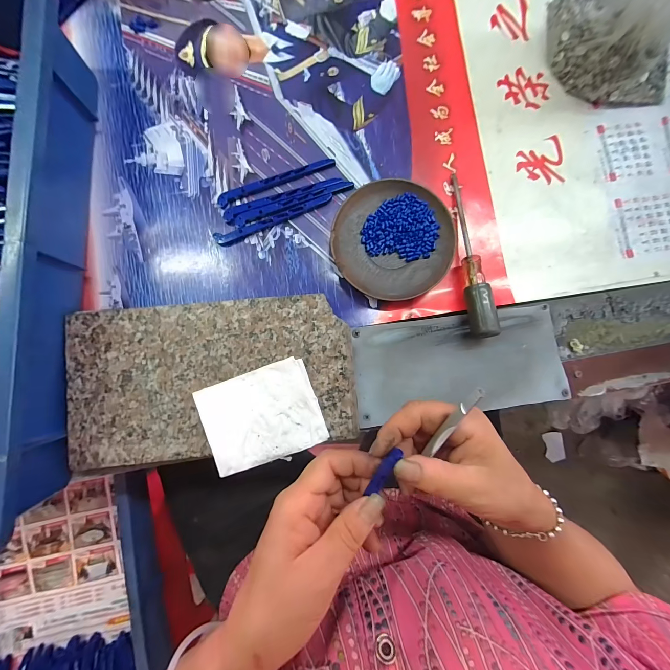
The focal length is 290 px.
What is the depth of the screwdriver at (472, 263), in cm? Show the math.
Edge pixels: (454, 173), (487, 338)
True span across the line of sight ≈ 15.8 cm
Span in pixels = √((487 − 454)² + (338 − 173)²) = 168 px
Depth = focal length × true span ÷ span in pixels = 290 × 15.8 ÷ 168 = 27.3 cm
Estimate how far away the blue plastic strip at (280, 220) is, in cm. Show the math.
Edge pixels: (215, 242), (332, 198)
True span across the line of sight ≈ 12.3 cm
Span in pixels = √((332 − 215)² + (242 − 198)²) = 125 px
Depth = focal length × true span ÷ span in pixels = 290 × 12.3 ÷ 125 = 28.5 cm
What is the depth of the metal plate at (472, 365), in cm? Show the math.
Edge pixels: (354, 380), (559, 351)
True span across the line of sight ≈ 19.6 cm
Span in pixels = √((559 − 354)² + (380 − 351)²) = 207 px
Depth = focal length × true span ÷ span in pixels = 290 × 19.6 ÷ 207 = 27.5 cm
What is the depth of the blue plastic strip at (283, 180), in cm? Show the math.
Edge pixels: (217, 204), (334, 159)
True span across the line of sight ≈ 12.3 cm
Span in pixels = √((334 − 217)² + (204 − 159)²) = 125 px
Depth = focal length × true span ÷ span in pixels = 290 × 12.3 ÷ 125 = 28.5 cm
